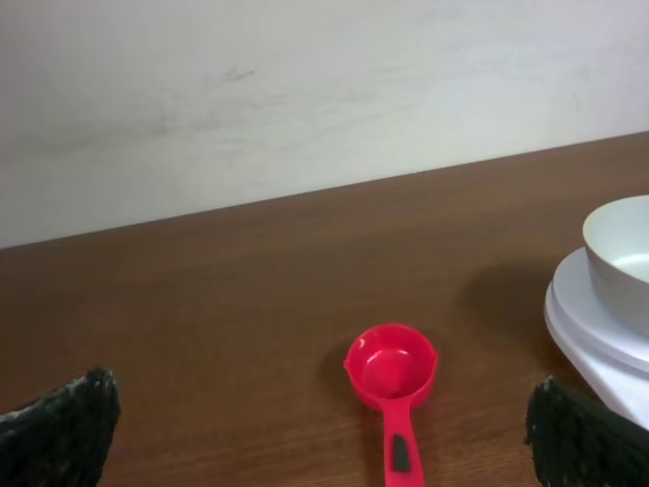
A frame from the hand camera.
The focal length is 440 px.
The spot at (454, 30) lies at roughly 53 cm from the camera.
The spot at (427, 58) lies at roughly 55 cm from the camera.
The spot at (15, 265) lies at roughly 57 cm from the camera.
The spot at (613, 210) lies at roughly 30 cm from the camera.
